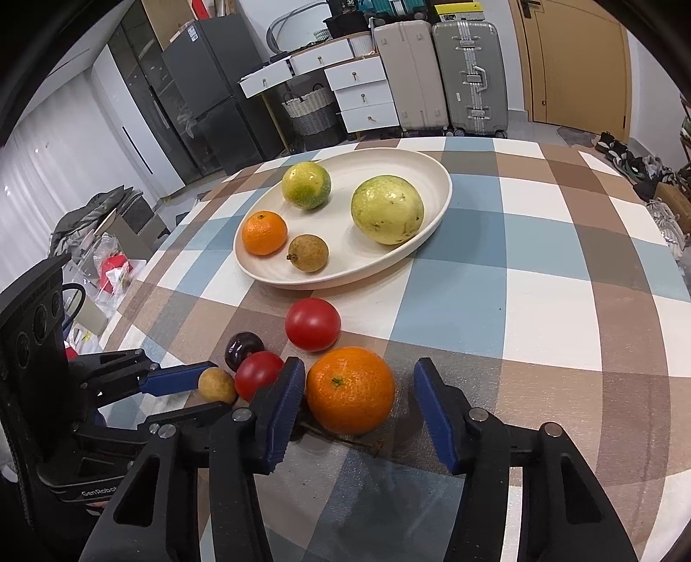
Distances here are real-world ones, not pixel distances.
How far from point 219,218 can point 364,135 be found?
1523mm

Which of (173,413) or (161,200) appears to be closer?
(173,413)

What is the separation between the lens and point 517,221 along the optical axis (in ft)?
0.580

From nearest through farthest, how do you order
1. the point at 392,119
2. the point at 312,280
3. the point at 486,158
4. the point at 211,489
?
the point at 211,489 < the point at 312,280 < the point at 486,158 < the point at 392,119

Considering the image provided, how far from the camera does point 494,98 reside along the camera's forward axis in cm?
94.4

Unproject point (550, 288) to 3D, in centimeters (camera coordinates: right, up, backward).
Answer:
(12.2, 0.7, -13.6)

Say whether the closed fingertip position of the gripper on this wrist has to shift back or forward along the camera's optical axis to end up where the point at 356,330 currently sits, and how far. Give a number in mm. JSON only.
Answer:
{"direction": "forward", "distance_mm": 31}

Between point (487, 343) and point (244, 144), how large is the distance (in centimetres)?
219.4

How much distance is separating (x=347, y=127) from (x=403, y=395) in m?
1.725

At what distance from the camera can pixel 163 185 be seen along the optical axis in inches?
93.44

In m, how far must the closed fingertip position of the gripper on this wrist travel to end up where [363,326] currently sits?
0.038

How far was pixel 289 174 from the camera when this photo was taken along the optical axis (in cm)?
22.2

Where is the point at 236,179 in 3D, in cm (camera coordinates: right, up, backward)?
(-23.1, 22.7, -42.7)

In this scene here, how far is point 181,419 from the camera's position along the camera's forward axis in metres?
0.113

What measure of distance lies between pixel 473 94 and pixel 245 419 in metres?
1.561

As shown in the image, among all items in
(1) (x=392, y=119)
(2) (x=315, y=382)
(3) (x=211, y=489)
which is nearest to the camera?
(3) (x=211, y=489)

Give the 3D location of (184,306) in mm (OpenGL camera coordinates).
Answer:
(-180, -7, -233)

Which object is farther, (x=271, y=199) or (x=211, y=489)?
(x=271, y=199)

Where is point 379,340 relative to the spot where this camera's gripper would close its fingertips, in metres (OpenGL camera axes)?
(0.011, 0.013, -0.023)

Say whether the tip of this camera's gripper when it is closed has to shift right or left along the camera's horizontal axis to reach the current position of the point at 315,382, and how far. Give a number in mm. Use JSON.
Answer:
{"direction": "left", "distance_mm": 20}

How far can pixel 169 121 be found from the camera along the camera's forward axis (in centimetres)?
159.2

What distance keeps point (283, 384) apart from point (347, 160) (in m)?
0.260

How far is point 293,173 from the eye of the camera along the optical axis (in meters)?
0.220

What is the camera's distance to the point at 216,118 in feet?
4.838

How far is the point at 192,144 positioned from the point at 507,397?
2816 millimetres

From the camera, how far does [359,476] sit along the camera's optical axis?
108mm

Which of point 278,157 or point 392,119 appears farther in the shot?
point 278,157
